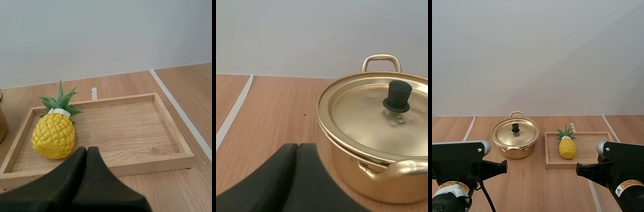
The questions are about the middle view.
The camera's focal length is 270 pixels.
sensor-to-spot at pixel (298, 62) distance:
49 centimeters
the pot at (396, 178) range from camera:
22 centimeters
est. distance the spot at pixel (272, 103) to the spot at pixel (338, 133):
20 centimeters
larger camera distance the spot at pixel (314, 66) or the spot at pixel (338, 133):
The spot at pixel (314, 66)
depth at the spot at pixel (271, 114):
41 centimeters
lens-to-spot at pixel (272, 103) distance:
43 centimeters
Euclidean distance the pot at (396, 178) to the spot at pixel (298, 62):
32 centimeters
